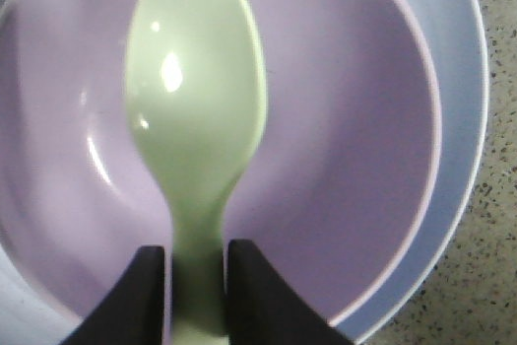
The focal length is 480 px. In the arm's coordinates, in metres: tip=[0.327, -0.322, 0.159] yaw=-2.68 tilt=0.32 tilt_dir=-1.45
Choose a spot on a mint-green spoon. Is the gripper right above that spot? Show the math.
Mint-green spoon: at (195, 104)
Where the gripper would land: (195, 272)
Error right in the image ~ -0.001 m
Error up in the image ~ 0.042 m
Image right, in the arm's axes = (cos(yaw), sin(yaw)) = (cos(-2.68), sin(-2.68)) = (-0.895, -0.445)
Image up, in the arm's axes = (-sin(yaw), cos(yaw)) = (0.445, -0.895)
Move = error right * image right + error up * image up = -0.001 * (-0.895, -0.445) + 0.042 * (0.445, -0.895) = (0.020, -0.037) m
Target = tip + move = (0.327, -0.322) + (0.020, -0.037) = (0.347, -0.359) m
Distance to move = sqrt(0.020**2 + (-0.037)**2) = 0.042 m
Lined up (within 0.02 m)? 0.042 >= 0.02, so no
